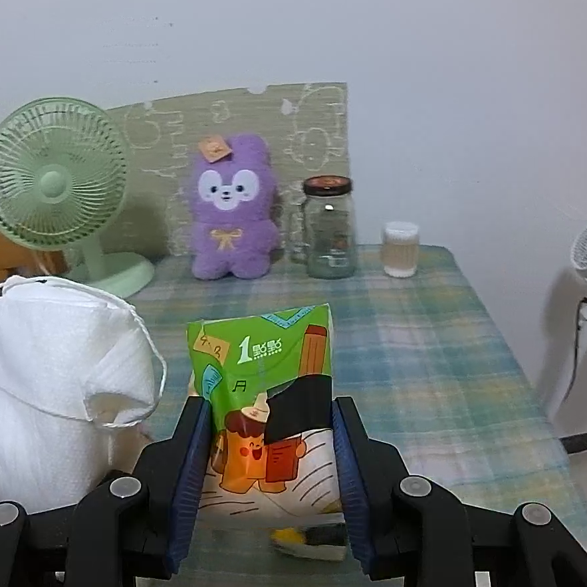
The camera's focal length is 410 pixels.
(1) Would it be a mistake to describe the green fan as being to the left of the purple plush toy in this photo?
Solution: No.
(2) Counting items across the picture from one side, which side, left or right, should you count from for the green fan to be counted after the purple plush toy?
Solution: Right.
